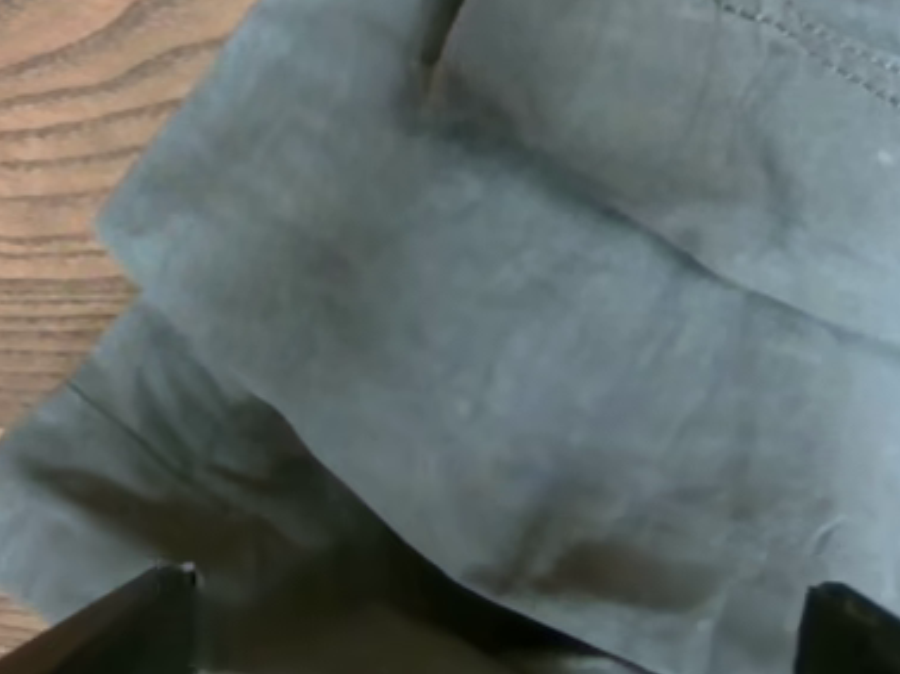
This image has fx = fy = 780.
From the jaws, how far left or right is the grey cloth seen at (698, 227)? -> 49 mm to the right
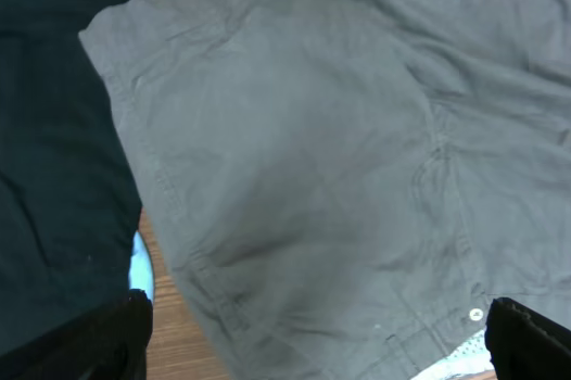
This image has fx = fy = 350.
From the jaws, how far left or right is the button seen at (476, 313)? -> 171 mm to the right
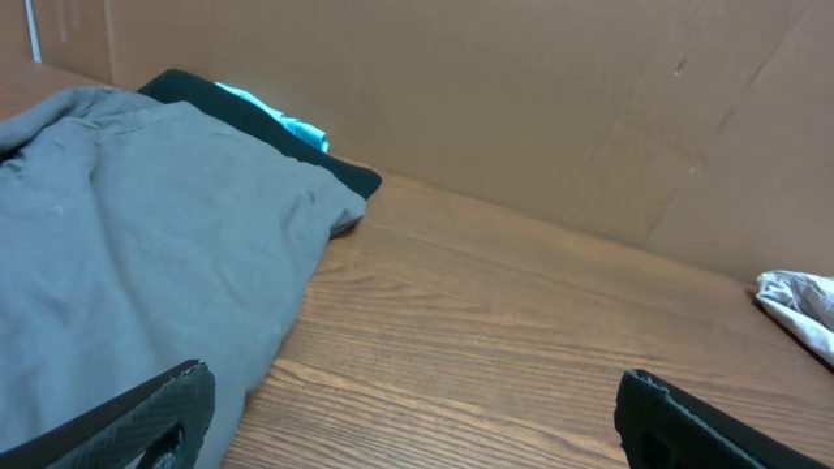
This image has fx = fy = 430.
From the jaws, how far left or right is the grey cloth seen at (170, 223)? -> 176 mm to the left
